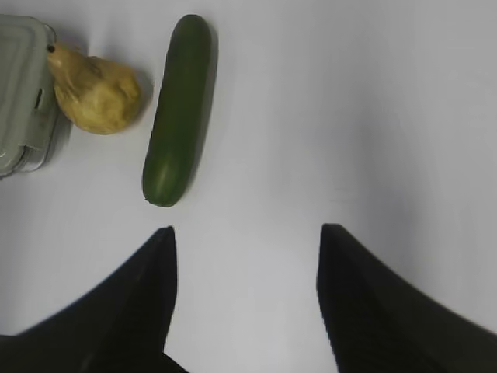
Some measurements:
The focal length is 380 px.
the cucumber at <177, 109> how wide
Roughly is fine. 4 centimeters
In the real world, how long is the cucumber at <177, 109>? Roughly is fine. 18 centimeters
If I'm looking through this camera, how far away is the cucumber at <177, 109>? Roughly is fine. 33 centimeters
